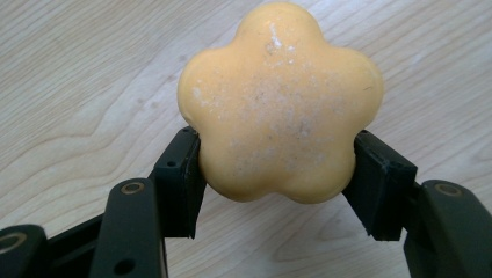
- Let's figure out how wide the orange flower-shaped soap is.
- approx. 0.063 metres
